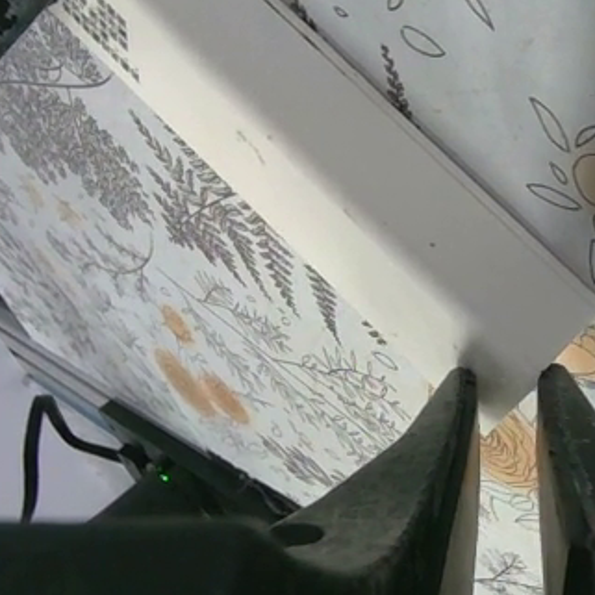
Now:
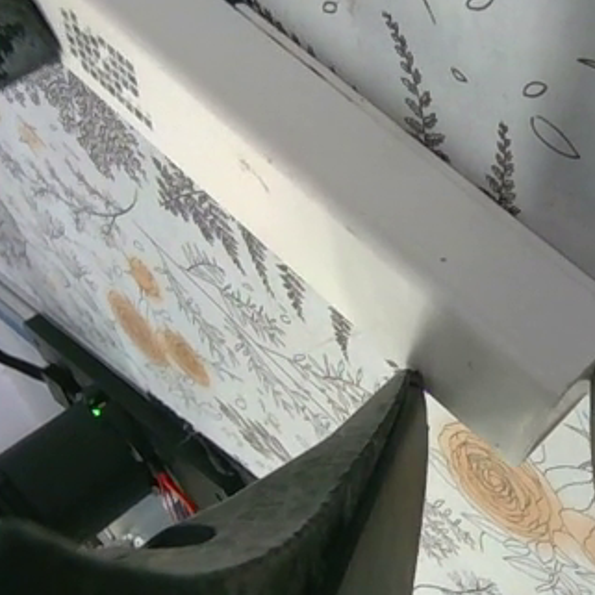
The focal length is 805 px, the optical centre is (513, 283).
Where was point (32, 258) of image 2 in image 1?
[94, 341]
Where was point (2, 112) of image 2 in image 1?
[43, 196]
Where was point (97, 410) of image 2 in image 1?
[165, 475]
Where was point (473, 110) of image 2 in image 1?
[360, 40]
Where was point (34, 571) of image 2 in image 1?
on the gripper
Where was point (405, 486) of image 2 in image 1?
on the gripper
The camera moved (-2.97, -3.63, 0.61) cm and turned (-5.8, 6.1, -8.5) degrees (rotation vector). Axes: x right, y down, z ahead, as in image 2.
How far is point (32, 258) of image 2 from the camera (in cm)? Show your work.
In image 1: (94, 341)
Lens distortion: small
Corrected for the turn = (94, 341) rotated by (5.8, -6.1, 8.5) degrees = (-21, 187)
Shift in y = 187 - 258 = -71 px
Pixels from centre = 187 - 283 = -96 px
Depth = (focal length * move down - pixels from centre * move ahead) / shift = (805 * (-3.63) - (-96) * 0.61) / (-71) = (-2922.15 - (-58.56)) / (-71) = -2863.59 / (-71) = 40.3 cm
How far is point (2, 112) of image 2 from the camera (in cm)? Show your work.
In image 1: (43, 196)
Lens distortion: too large to triangulate
Depth ~ 30.4 cm
